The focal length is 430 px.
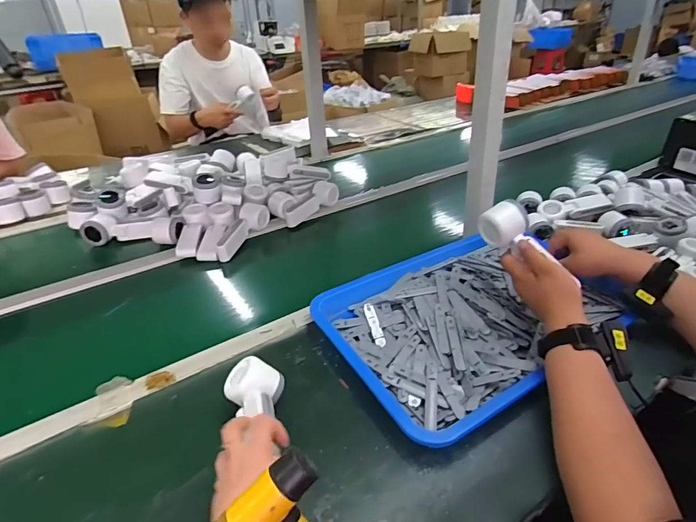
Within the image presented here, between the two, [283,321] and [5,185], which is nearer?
[283,321]

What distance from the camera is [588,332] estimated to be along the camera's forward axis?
0.51 m

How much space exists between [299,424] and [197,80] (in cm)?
166.8

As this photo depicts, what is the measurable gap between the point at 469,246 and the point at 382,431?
0.40 metres

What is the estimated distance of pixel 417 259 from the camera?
2.605 ft

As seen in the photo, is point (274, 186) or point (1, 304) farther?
point (274, 186)

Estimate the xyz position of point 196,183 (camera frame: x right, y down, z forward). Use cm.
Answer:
(-34.4, -17.7, 101.3)

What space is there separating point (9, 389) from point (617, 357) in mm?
953

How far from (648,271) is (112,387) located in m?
0.79

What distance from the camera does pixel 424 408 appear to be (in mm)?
535

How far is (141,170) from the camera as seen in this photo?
43.92 inches

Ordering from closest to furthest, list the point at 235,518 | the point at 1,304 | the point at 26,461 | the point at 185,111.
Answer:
the point at 235,518, the point at 26,461, the point at 1,304, the point at 185,111

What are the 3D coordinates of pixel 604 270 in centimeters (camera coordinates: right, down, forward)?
(41.0, 1.5, 65.3)

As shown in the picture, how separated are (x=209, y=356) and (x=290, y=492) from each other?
18.86 inches

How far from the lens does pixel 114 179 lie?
1.14 metres

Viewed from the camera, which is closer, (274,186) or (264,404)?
(264,404)

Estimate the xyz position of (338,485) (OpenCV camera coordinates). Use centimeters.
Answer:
(-0.9, 25.1, 48.0)

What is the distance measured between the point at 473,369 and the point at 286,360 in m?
0.27

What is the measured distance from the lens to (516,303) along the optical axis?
2.176 feet

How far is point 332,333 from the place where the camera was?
2.096 feet

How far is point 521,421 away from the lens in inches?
20.23

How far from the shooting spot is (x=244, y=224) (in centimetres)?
94.6

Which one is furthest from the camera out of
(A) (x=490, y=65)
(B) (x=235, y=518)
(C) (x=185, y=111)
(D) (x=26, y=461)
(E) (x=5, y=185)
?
(C) (x=185, y=111)
